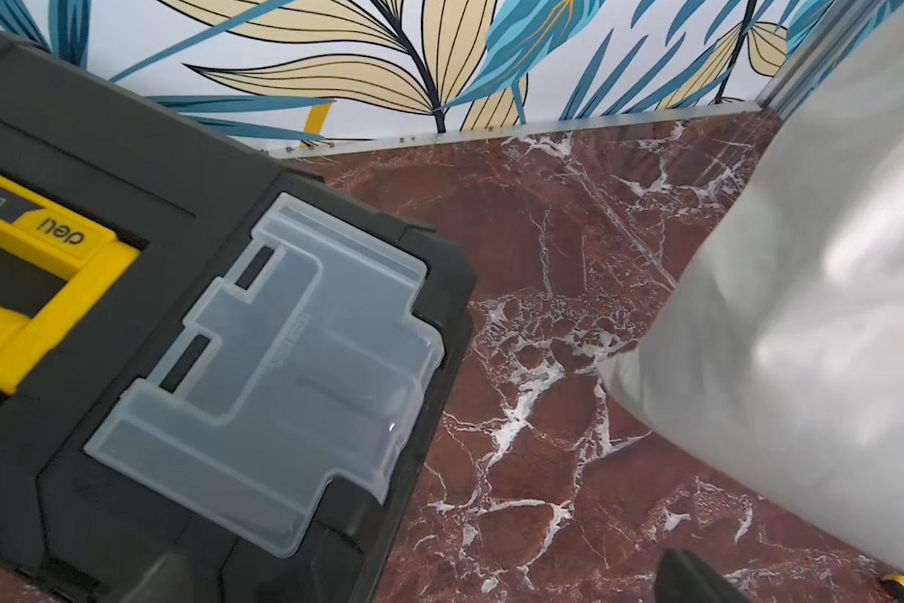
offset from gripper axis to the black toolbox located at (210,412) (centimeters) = 8 to the left; 3 down
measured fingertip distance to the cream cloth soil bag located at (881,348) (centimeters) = 17
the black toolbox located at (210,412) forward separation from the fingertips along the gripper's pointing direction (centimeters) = 8
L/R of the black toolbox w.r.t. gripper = left
